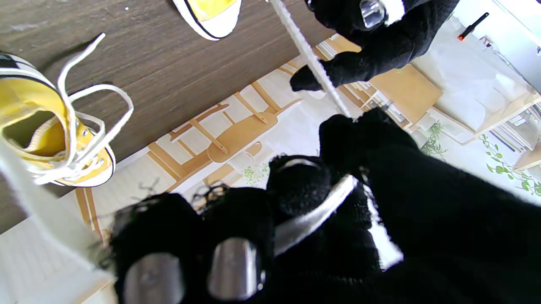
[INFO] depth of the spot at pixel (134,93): 31.7 centimetres
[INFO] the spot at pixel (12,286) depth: 31.9 centimetres
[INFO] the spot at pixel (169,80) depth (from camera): 34.6 centimetres
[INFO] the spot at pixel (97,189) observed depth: 39.5 centimetres
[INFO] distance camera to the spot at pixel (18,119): 17.4 centimetres
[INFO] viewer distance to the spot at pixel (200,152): 45.1 centimetres
